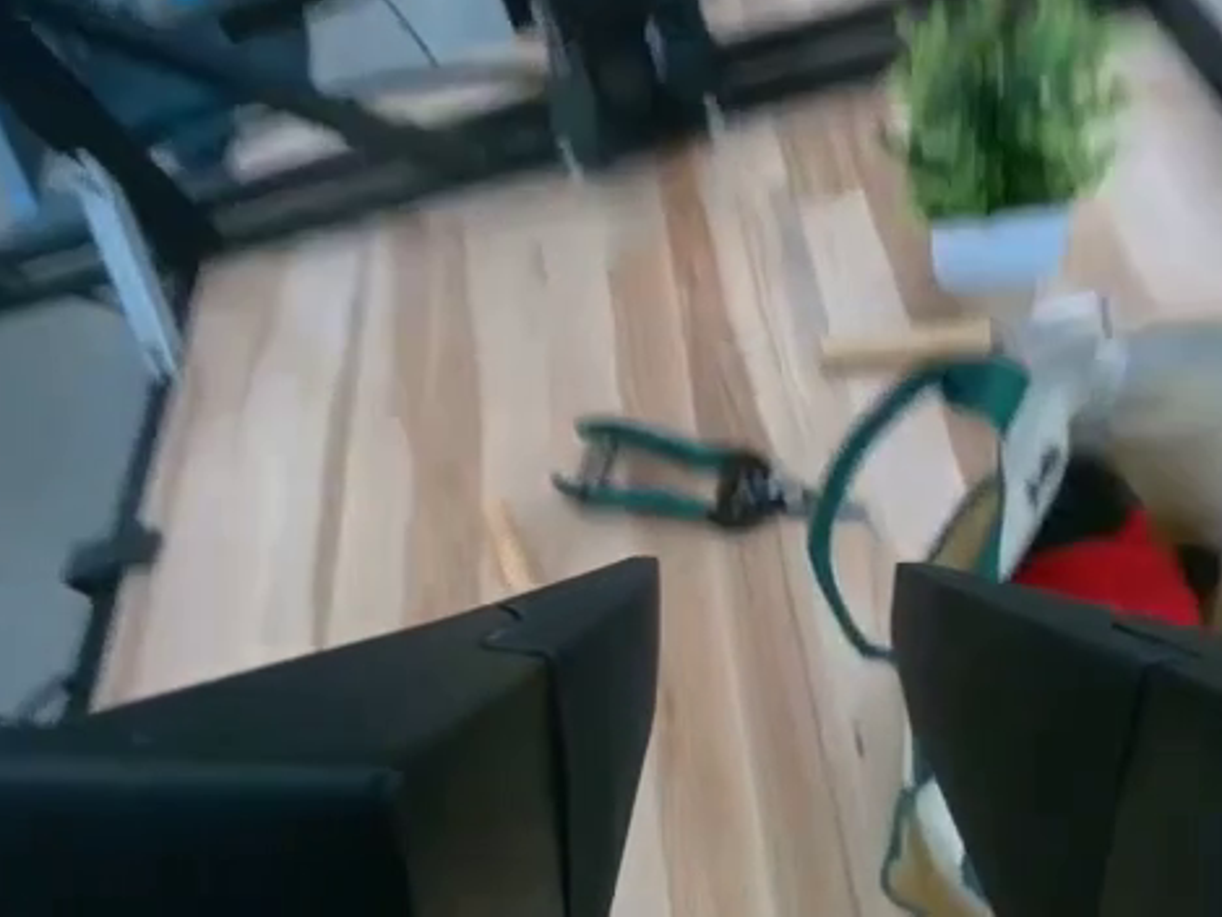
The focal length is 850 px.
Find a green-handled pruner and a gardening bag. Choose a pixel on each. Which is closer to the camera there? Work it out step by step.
Green-handled pruner: pixel (759, 496), depth ≈ 44.5 cm
Gardening bag: pixel (1163, 399), depth ≈ 31.4 cm
Comparison: 31.4 < 44.5
Closer: gardening bag
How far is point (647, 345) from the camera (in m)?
0.52
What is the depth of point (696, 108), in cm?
61.0
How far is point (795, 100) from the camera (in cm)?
61.4
